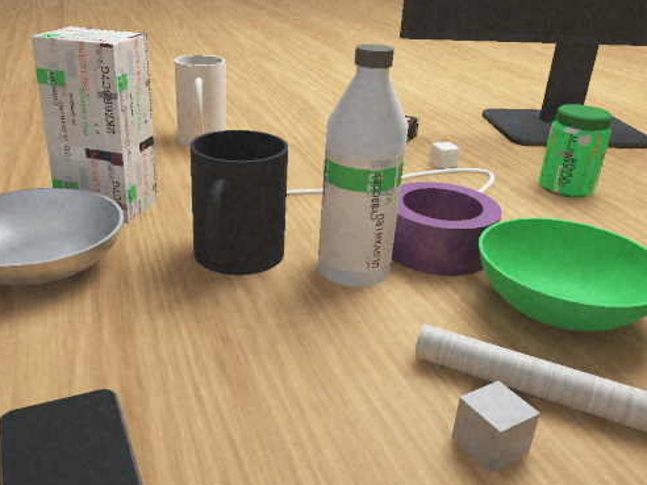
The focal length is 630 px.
What is the distance between the camera and the block at 495,426 (cm)? Tell me briefly.
The depth of the block at 495,426 is 36.8 cm.

is the spot at pixel 237,325 closer than 100 cm to the camera
Write 1 for yes and 0 for no.
1

Quick one: the box at 97,113 nearer the lens than the monitor at 559,0? Write 1 for yes and 0 for no.
1

In this picture, how far from the camera is the spot at pixel 535,208 (cm)? Use a full sentence.
Looking through the camera, the spot at pixel 535,208 is about 73.7 cm away.

Distance from the bowl at 574,274 to the block at 495,426 (cm)? Use a full sentence.
In the real scene, the block at 495,426 and the bowl at 574,274 are separated by 26.2 cm, point to point.

